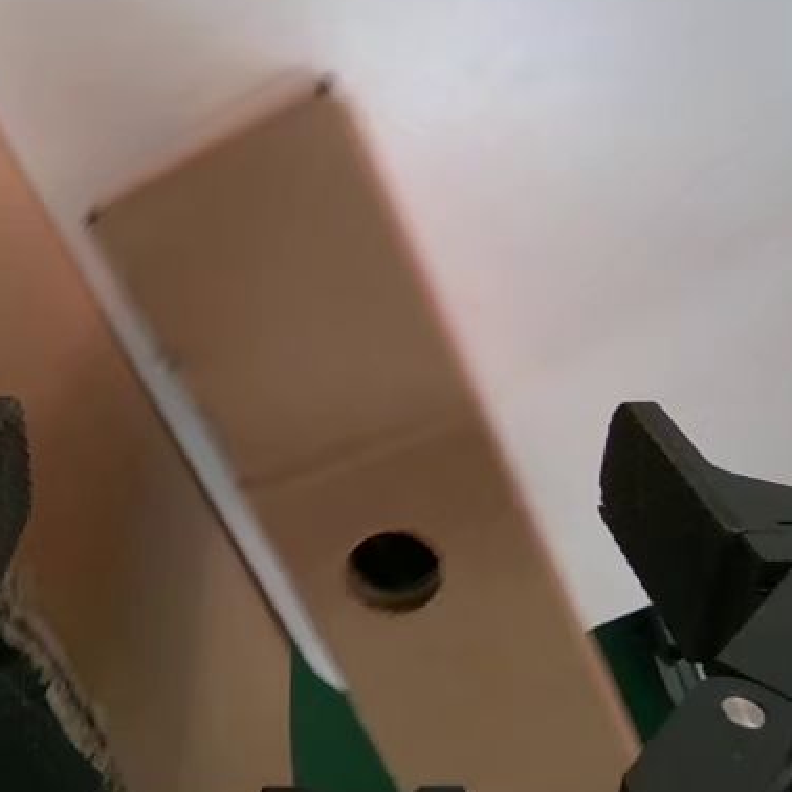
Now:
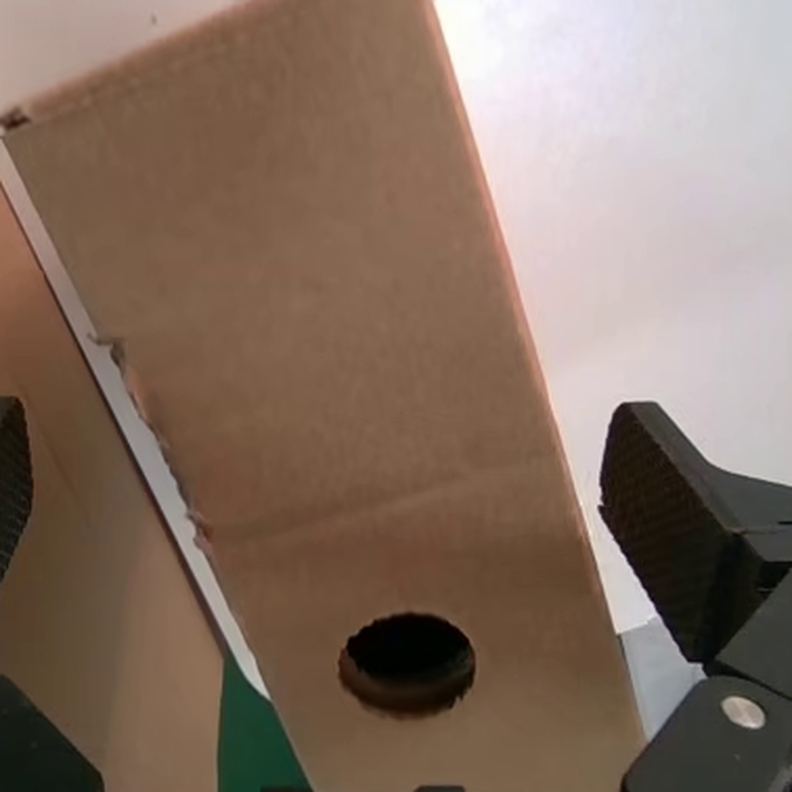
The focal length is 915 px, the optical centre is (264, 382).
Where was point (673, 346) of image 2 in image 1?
[665, 337]
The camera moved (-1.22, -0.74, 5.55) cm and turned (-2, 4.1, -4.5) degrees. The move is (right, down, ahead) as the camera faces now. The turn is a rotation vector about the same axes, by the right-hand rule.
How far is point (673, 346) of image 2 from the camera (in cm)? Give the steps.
Match in image 1: (665, 337)
Lens distortion: small
Corrected for the turn = (665, 337) rotated by (2, -4.1, 4.5) degrees = (593, 335)
Disparity in x = 593 - 673 = -80 px
Pixels from centre = 593 - 264 = 329 px
Depth = (focal length * move right - pixels from centre * move ahead) / disparity = (915 * (-1.22) - 329 * 5.55) / (-80) = (-1116.3 - 1825.95) / (-80) = -2942.25 / (-80) = 36.8 cm
